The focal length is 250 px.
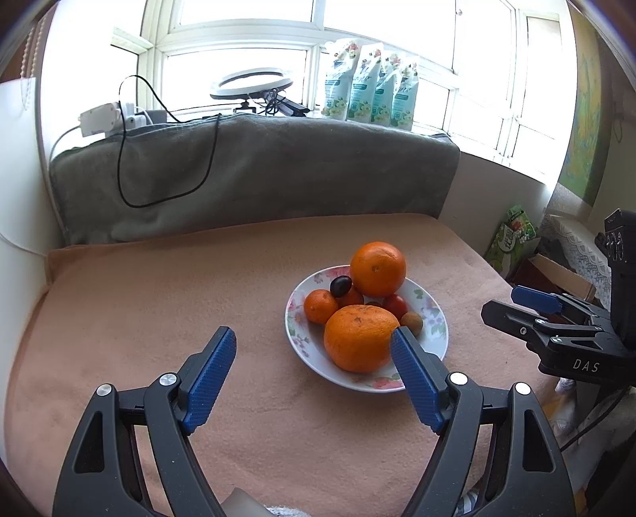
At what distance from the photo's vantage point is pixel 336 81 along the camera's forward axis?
0.453 meters

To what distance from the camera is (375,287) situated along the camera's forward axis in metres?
0.252

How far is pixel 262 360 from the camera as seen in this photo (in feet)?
0.760

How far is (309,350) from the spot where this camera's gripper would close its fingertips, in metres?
0.104

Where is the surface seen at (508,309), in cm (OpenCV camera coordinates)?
(13.4, 3.1, 12.7)

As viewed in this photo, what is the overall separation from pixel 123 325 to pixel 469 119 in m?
1.908

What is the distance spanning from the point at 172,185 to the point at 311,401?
35.0 cm

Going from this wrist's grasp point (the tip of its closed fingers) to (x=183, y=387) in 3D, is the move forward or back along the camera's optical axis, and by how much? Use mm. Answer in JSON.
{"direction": "back", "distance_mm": 64}

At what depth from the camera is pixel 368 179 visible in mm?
429

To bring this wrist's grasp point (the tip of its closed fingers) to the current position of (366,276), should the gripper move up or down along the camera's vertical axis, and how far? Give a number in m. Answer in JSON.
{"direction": "up", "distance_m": 0.022}

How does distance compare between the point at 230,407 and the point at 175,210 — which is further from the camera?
the point at 175,210

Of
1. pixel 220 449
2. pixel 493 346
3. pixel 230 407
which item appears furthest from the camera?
pixel 493 346

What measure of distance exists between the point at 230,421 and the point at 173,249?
11.42 inches

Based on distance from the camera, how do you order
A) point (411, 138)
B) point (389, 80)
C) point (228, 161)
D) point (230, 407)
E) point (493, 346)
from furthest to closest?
point (389, 80) > point (411, 138) > point (228, 161) > point (493, 346) > point (230, 407)

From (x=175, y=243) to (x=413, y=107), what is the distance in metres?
0.640

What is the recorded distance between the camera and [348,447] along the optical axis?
164 millimetres

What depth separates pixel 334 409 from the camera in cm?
19.4

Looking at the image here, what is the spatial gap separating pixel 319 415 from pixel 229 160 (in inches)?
13.69

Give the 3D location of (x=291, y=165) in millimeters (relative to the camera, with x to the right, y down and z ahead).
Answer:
(-34, -155, 361)

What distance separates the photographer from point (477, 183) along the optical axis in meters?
0.519

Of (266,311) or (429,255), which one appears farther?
(429,255)

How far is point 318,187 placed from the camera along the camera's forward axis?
1.333 ft

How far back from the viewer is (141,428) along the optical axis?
0.145m

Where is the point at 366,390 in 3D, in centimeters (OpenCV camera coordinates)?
(4.4, 10.4, 18.0)

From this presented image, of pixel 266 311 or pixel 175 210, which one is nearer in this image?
pixel 266 311

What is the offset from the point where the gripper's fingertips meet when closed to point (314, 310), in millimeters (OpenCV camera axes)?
(1, 12, 114)
